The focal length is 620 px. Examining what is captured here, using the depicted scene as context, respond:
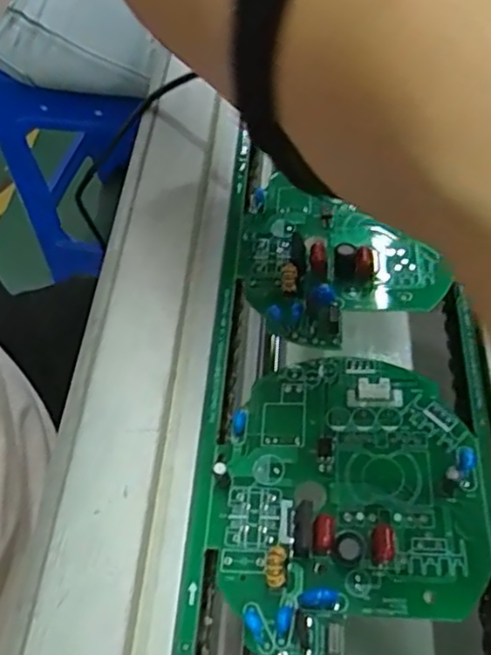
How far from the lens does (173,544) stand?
0.19 m

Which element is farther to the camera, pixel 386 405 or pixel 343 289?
pixel 343 289

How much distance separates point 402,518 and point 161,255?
0.434 feet

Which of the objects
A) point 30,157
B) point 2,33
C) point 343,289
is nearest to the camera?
point 343,289

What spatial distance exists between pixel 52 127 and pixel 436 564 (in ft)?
2.78

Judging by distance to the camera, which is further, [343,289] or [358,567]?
[343,289]

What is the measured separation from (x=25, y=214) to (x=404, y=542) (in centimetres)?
100.8

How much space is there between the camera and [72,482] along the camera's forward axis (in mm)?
198

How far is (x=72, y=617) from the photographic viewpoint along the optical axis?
17.6 cm

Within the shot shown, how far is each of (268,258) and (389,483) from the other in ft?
0.34

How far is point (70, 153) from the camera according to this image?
2.991 feet

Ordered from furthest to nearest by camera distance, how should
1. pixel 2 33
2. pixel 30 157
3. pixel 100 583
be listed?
1. pixel 30 157
2. pixel 2 33
3. pixel 100 583

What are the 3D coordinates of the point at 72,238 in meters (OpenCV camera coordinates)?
(-0.292, -0.151, 1.063)

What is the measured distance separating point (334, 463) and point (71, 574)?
3.35 inches

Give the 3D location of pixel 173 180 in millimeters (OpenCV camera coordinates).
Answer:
(-31, -64, 269)

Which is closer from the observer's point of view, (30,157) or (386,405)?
(386,405)

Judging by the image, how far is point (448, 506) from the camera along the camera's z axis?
0.615ft

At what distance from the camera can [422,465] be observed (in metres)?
0.20

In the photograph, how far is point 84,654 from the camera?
0.17 metres

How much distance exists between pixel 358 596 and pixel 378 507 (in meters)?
0.03

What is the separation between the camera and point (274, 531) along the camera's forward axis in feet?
0.63

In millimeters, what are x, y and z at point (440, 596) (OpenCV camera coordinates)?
(55, 76, 175)

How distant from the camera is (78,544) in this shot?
0.19m
